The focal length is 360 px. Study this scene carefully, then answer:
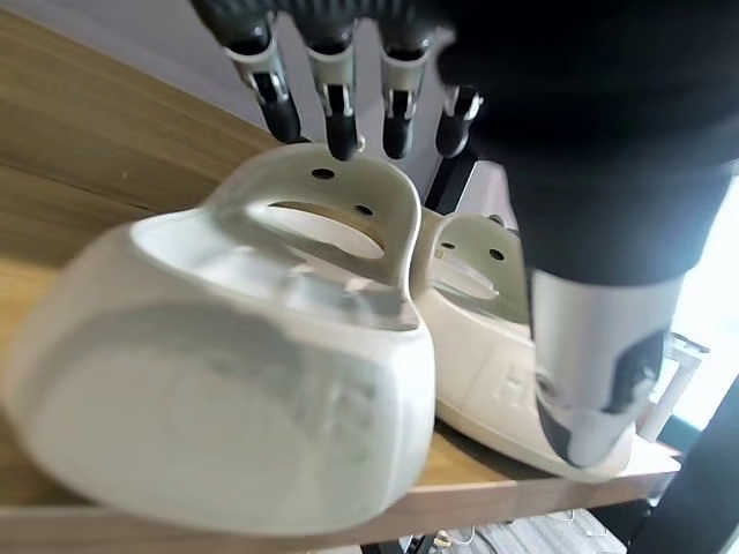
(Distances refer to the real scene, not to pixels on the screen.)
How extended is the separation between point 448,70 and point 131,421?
0.097 metres

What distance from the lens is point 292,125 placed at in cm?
14.7

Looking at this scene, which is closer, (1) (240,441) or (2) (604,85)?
(2) (604,85)

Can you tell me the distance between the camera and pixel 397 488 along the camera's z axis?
0.108 meters

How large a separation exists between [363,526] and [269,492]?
0.048 meters

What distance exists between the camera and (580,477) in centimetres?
17.4

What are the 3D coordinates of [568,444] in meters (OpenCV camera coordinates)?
(0.057, 0.044, 0.107)

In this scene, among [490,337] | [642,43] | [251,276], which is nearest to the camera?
[642,43]

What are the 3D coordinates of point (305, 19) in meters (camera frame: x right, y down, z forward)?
(-0.018, -0.071, 0.091)

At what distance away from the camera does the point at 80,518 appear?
3.01 inches

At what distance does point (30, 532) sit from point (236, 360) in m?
0.051

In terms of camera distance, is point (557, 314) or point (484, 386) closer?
point (557, 314)

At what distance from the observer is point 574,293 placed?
0.077 meters

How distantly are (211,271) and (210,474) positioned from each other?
6.6cm

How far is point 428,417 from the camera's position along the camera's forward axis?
122mm

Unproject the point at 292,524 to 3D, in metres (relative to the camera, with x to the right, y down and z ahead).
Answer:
(-0.021, 0.055, 0.088)

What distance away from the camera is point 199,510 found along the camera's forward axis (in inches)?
3.15

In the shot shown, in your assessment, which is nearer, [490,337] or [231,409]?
[231,409]

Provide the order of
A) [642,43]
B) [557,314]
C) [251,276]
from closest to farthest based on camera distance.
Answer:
[642,43]
[557,314]
[251,276]

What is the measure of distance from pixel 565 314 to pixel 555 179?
0.106 feet

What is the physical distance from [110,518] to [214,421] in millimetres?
29

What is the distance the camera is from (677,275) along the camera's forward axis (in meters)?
0.070

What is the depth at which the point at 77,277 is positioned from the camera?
10.0cm
